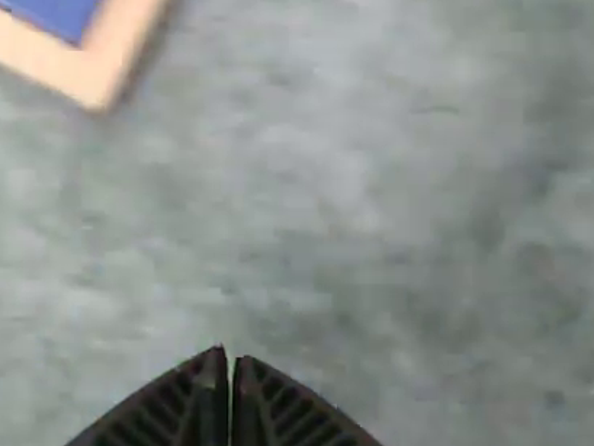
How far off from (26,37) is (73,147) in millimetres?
24

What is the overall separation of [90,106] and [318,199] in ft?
0.175

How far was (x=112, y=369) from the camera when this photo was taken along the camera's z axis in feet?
0.470

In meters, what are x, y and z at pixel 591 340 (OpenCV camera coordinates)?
(0.072, 0.029, 0.161)

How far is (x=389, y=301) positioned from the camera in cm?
15.4

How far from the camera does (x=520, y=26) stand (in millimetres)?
159

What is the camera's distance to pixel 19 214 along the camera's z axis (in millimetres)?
141

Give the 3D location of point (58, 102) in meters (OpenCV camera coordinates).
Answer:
(-0.052, -0.026, 0.143)

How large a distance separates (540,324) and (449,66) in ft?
0.215

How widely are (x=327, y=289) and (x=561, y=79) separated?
0.246 feet

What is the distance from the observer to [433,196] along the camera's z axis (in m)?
0.156

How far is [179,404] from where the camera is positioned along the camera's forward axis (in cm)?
11.1

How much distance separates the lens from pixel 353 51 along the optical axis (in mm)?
153

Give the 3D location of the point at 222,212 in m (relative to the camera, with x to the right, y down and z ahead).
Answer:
(-0.017, -0.002, 0.148)

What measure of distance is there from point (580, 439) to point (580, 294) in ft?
0.117

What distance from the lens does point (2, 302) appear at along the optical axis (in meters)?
0.140

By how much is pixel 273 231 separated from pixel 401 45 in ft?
0.171

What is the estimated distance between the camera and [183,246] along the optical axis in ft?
0.481
